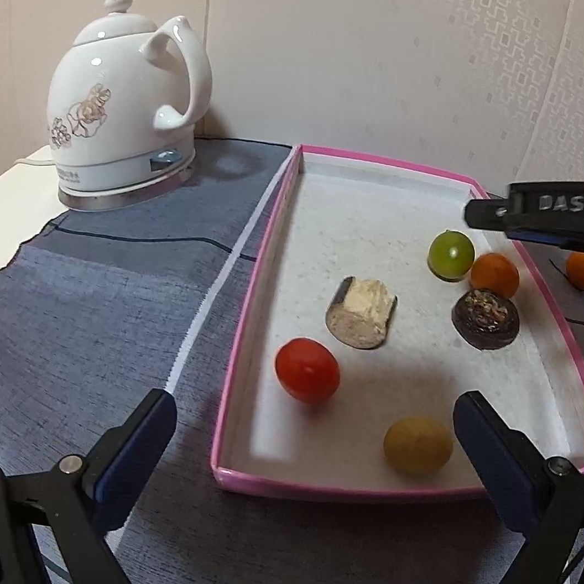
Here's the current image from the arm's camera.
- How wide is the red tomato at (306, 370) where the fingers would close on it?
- 1.2 inches.
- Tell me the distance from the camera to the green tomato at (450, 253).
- 8.3 inches.
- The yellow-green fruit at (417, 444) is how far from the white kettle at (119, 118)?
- 11.4 inches.
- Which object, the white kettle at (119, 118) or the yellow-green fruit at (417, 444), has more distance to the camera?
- The white kettle.
